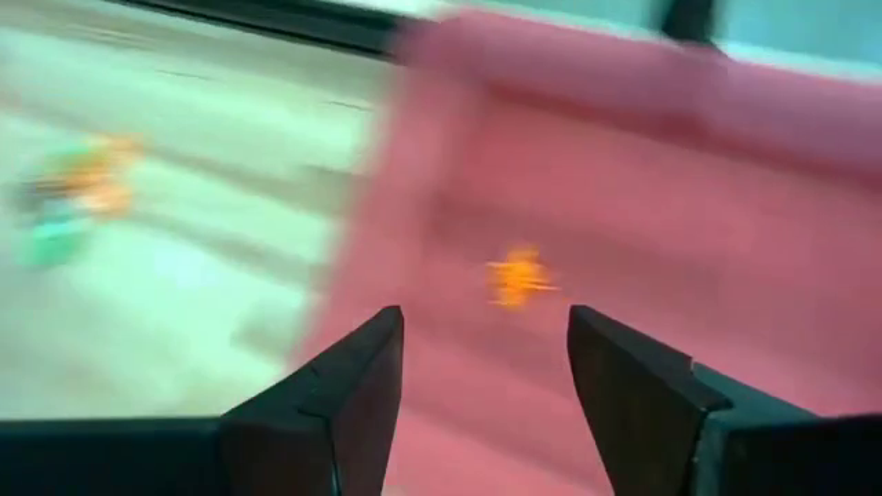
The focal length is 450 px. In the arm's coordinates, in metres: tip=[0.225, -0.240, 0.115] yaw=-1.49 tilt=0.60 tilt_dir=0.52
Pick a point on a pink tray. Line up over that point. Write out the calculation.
Pink tray: at (772, 179)
Going straight down, the gripper lands at: (536, 327)
Gap right in the image ≈ 0.107 m
Gap up in the image ≈ 0.066 m
Image right, in the arm's axes = (cos(yaw), sin(yaw)) = (cos(-1.49), sin(-1.49)) = (0.081, -0.997)
Image up, in the arm's axes = (-sin(yaw), cos(yaw)) = (0.997, 0.081)
Move = gap right × image right + gap up × image up = 0.107 × (0.081, -0.997) + 0.066 × (0.997, 0.081) = (0.074, -0.101) m
Goal = tip + move = (0.225, -0.240) + (0.074, -0.101) = (0.299, -0.341) m
Distance to move = √(0.074² + (-0.101)²) = 0.125 m
Lined up before the move (within 0.02 m)? 0.125 ≥ 0.02, so no
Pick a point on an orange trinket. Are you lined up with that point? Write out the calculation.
Orange trinket: at (520, 277)
Going straight down, the gripper lands at: (536, 327)
Gap right in the image ≈ -0.007 m
Gap up in the image ≈ 0.025 m
Image right, in the arm's axes = (cos(yaw), sin(yaw)) = (cos(-1.49), sin(-1.49)) = (0.081, -0.997)
Image up, in the arm's axes = (-sin(yaw), cos(yaw)) = (0.997, 0.081)
Move = gap right × image right + gap up × image up = -0.007 × (0.081, -0.997) + 0.025 × (0.997, 0.081) = (0.024, 0.009) m
Goal = tip + move = (0.225, -0.240) + (0.024, 0.009) = (0.249, -0.231) m
Distance to move = √(0.024² + 0.009²) = 0.026 m
Lined up (within 0.02 m)? 0.026 ≥ 0.02, so no
